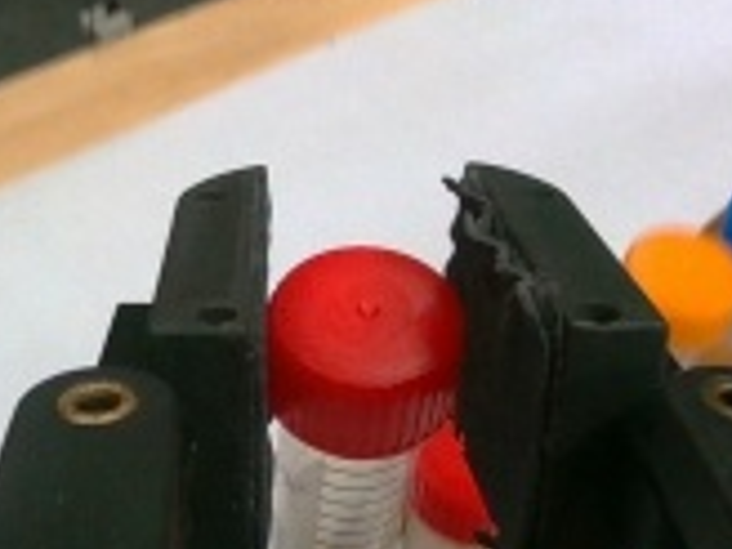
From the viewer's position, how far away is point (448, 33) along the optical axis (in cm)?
47.1

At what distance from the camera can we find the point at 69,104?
45.1 cm

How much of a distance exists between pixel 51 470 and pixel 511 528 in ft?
0.136

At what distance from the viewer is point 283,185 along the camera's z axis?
0.385m

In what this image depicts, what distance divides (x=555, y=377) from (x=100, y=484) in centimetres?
3.6

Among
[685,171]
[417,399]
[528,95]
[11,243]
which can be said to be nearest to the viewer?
[417,399]

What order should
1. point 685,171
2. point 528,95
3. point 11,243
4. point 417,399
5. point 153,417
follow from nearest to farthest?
point 153,417, point 417,399, point 11,243, point 685,171, point 528,95

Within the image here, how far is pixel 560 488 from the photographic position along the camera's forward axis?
8.1cm

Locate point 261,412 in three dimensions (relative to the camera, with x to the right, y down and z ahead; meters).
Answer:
(-0.009, 0.012, 0.083)

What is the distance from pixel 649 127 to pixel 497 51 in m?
0.081

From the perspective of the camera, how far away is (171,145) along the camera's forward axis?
40.1 cm

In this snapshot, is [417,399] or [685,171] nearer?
[417,399]

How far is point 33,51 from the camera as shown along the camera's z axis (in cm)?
157.3

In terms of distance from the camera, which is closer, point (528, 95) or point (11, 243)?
point (11, 243)

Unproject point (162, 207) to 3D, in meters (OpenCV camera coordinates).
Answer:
(-0.080, -0.026, 0.372)

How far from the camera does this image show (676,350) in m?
0.178

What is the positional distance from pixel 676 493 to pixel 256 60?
1.444ft

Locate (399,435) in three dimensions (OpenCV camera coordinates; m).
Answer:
(0.003, 0.015, 0.094)

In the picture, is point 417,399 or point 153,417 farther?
point 417,399

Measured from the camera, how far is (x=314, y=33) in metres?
0.503

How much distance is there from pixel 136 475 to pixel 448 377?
3.8 cm

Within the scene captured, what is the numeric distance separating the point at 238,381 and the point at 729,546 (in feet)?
0.119

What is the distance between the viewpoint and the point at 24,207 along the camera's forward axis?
368mm
